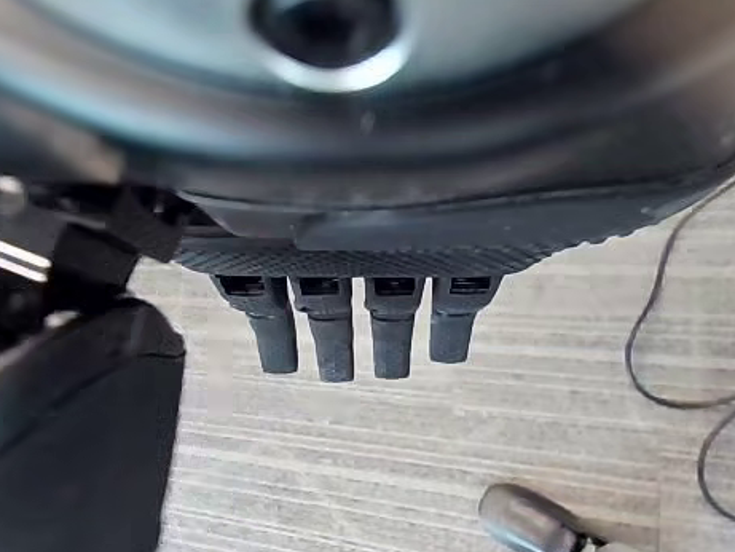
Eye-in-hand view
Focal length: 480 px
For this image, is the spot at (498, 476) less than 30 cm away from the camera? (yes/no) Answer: no
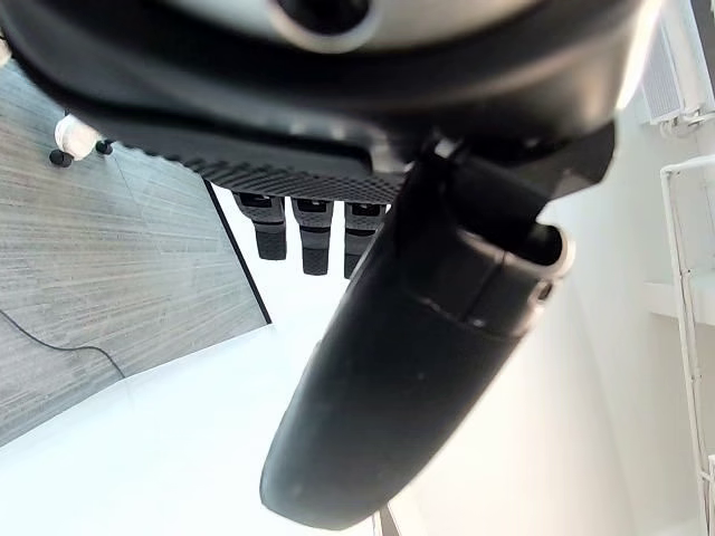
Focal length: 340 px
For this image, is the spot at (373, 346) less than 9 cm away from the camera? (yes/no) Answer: yes
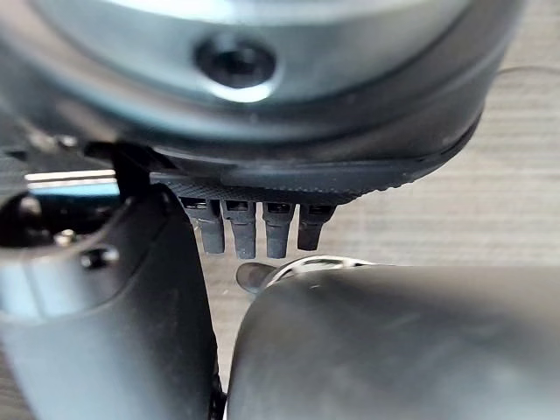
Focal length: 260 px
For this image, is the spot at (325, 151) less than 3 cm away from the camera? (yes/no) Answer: no
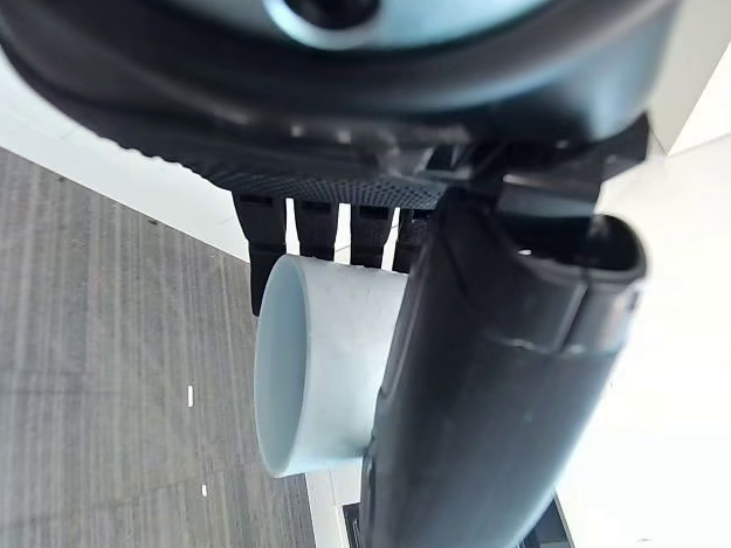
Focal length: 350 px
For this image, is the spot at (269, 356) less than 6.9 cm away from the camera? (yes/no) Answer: no
